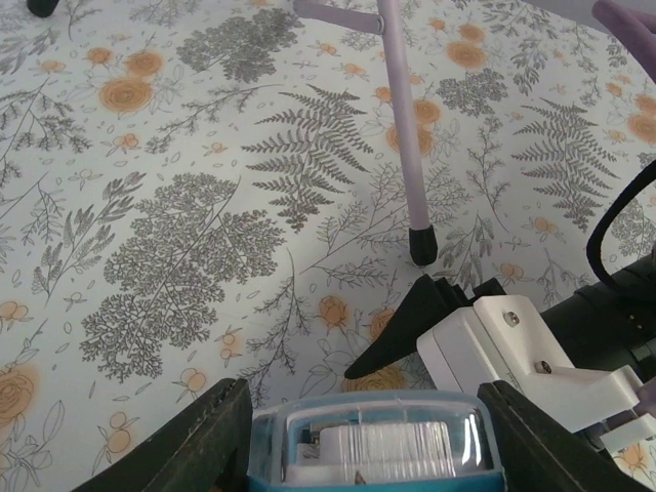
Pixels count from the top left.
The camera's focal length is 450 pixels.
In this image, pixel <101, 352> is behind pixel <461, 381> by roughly 4 in.
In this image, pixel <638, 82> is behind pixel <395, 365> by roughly 7 in.
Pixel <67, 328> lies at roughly 11 in from the camera.
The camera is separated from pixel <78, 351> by 10 in.
